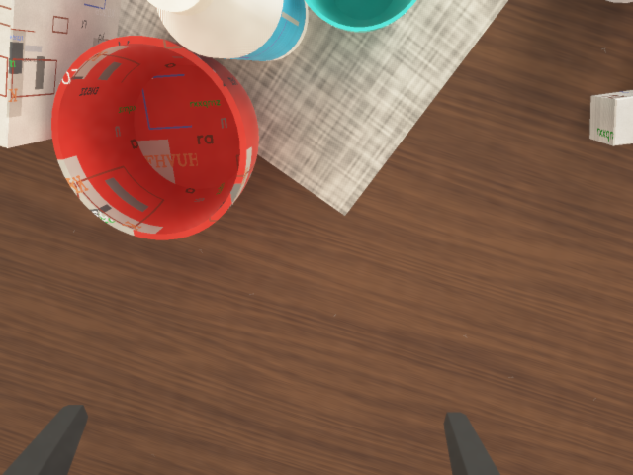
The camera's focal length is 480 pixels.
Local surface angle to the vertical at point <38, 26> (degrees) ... 0 deg
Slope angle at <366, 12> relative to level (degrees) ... 0 deg
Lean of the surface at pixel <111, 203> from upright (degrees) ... 2 deg
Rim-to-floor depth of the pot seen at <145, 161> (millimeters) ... 78 millimeters
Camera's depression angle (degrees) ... 70 deg
